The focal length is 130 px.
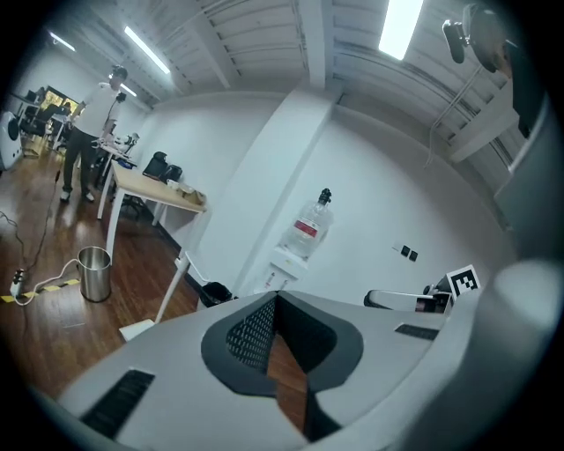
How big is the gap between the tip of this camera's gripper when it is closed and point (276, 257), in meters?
0.903

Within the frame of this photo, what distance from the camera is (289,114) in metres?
1.192

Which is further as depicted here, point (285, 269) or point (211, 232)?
point (211, 232)

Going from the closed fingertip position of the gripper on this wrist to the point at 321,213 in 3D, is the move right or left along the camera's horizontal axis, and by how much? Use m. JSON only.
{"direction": "right", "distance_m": 0.328}

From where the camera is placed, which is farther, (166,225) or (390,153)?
(166,225)

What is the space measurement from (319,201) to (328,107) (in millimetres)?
1060

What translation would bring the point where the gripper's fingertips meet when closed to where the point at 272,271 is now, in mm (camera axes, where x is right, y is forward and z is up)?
(-53, 872, -330)

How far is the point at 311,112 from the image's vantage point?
1.142m

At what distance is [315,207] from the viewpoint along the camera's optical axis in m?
1.036

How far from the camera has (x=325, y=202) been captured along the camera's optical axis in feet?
3.573

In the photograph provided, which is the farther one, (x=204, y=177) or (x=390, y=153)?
(x=204, y=177)

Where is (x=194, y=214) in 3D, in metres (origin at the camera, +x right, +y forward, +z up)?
(-1.103, 1.569, 0.097)

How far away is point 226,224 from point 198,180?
3.205ft

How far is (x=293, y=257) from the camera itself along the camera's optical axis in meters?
0.999

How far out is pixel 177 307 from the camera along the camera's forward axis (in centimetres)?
83.5

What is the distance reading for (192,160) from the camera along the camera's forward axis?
1720 millimetres

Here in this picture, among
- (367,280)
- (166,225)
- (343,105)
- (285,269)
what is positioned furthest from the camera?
(166,225)

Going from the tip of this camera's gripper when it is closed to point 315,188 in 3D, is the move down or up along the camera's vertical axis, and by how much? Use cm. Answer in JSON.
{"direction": "up", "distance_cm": 39.8}

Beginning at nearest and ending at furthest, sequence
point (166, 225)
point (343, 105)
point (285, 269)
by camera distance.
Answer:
1. point (285, 269)
2. point (343, 105)
3. point (166, 225)

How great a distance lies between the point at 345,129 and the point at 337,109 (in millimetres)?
376

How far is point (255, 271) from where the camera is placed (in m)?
1.293

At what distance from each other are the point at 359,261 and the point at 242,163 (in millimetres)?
1480

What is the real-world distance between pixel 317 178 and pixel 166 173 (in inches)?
82.27

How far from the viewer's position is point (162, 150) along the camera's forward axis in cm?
203.0

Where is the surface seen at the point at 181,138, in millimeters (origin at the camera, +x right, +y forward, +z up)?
(-1791, 1900, 1547)

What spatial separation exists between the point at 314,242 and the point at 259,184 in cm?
68.6

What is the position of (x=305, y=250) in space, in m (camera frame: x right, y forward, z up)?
(0.215, 1.046, -0.232)
